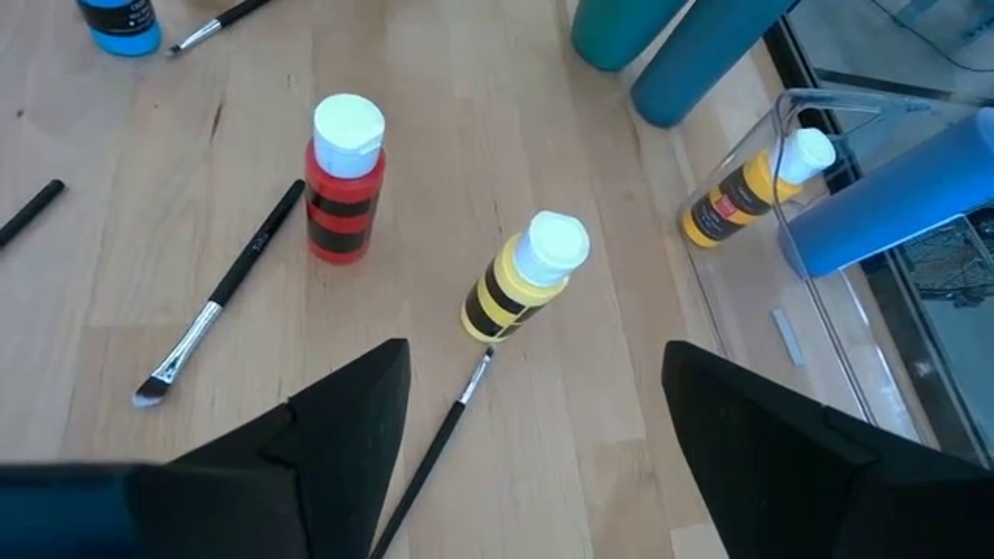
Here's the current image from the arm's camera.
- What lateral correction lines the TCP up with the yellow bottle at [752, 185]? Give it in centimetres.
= right by 15
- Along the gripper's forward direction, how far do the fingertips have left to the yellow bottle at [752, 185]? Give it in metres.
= 0.21
